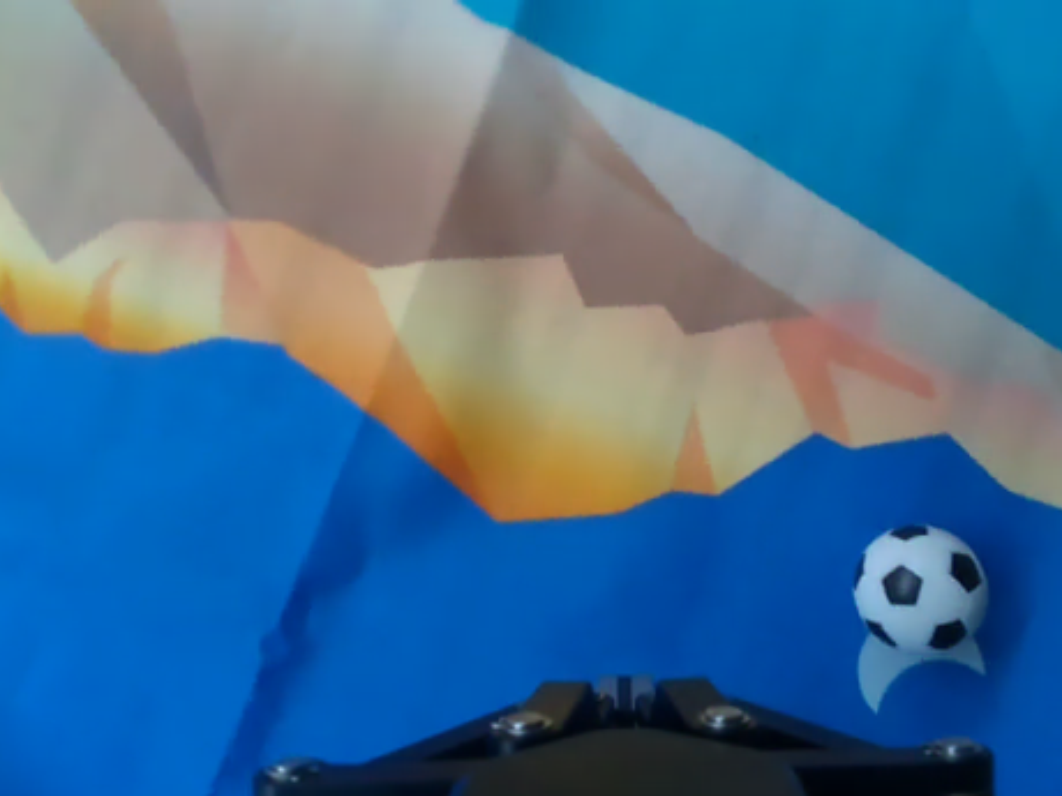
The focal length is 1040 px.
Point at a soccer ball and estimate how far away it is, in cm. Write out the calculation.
Position in the image: (922, 577)
Edges: (855, 590), (986, 590)
Span in pixels = 986 - 855 = 131 px
Physical span ≈ 3.5 cm
Distance from the camera = focal length × physical span / span in pixels = 1040 × 3.5 / 131 = 27.8 cm
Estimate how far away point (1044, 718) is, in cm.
30.8
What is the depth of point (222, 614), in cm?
31.4
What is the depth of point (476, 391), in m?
0.315
